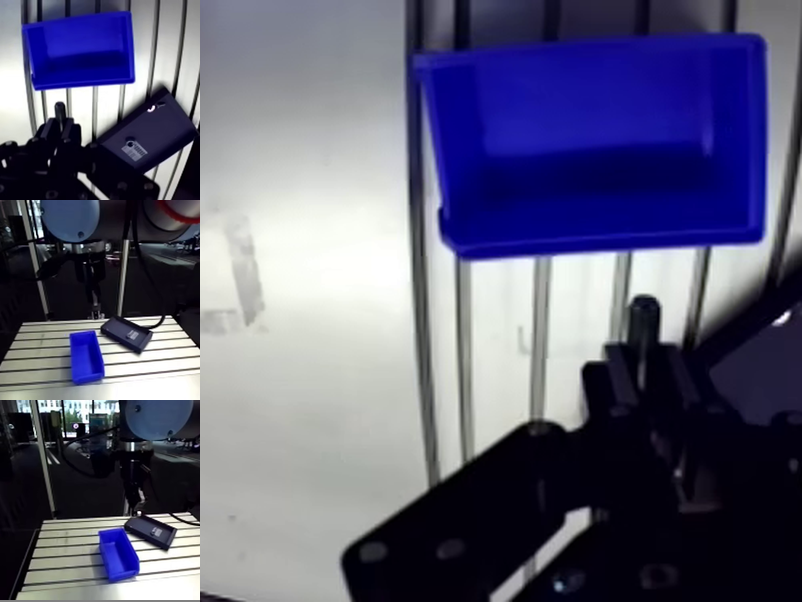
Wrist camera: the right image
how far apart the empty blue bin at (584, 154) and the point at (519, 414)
18.8 cm
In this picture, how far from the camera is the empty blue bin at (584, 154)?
34.6 cm
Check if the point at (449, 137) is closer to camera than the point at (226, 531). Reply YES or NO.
YES
